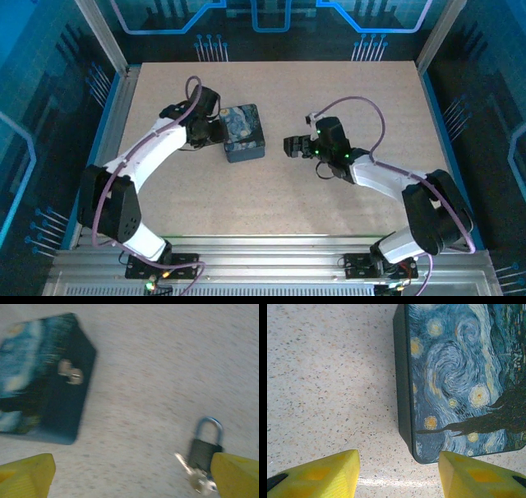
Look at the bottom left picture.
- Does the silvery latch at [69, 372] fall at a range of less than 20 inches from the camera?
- yes
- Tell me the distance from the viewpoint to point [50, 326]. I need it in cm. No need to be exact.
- Looks like 22 centimeters.
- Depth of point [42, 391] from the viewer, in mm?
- Roughly 171 millimeters from the viewpoint.
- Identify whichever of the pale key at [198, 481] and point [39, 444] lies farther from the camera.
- Point [39, 444] lies farther out.
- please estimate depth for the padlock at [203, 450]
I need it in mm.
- Roughly 163 millimeters.
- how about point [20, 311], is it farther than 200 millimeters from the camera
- yes
